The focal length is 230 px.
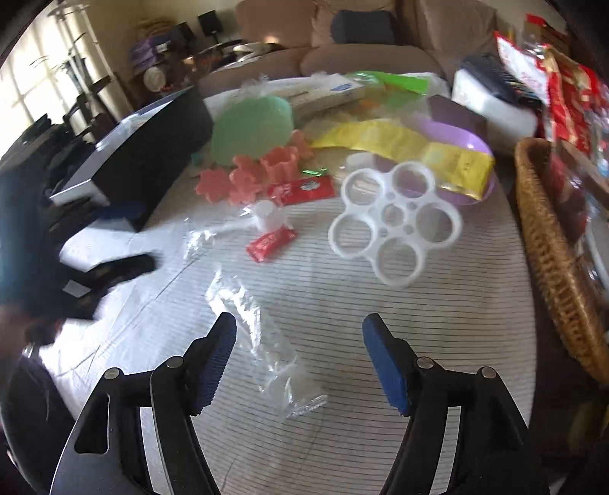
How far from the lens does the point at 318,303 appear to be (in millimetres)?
188

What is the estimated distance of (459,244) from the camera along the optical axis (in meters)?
0.186

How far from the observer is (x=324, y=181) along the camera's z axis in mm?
261

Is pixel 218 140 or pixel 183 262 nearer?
pixel 183 262

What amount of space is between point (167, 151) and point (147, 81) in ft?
6.038

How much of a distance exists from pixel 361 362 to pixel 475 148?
0.253 metres

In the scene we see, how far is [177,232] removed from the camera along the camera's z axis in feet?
0.900

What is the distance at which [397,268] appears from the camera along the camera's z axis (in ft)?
0.617

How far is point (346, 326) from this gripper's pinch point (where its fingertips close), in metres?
0.061

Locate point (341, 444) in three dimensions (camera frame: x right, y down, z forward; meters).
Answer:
(0.030, 0.136, 0.123)

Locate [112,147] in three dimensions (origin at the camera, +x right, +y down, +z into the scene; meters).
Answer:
(-0.447, -0.251, 0.385)

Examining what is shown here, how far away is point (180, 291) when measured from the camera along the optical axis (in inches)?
8.78

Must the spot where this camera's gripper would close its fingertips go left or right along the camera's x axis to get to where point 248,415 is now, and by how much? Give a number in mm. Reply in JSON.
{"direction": "left", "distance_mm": 40}

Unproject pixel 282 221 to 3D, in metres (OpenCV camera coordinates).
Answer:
(-0.017, -0.032, 0.240)

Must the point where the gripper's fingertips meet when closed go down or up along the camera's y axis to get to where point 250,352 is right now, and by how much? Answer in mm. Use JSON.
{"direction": "down", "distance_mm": 45}

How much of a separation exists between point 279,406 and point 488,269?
0.215 meters

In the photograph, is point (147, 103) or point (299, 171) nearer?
point (299, 171)

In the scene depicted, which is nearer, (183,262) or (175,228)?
(183,262)

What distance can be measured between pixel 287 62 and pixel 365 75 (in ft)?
2.360

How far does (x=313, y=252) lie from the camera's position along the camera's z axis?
0.709 feet

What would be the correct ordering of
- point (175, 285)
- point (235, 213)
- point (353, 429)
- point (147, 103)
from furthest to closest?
point (147, 103) > point (235, 213) > point (175, 285) > point (353, 429)

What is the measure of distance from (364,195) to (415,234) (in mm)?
62

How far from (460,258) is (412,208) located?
6.8 centimetres

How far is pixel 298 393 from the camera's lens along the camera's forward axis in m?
0.152

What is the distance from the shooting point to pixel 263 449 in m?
0.129

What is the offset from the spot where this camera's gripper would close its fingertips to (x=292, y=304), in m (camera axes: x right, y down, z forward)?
(-0.007, 0.007, 0.064)

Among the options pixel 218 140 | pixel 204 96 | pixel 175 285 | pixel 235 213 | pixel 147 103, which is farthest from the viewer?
pixel 147 103
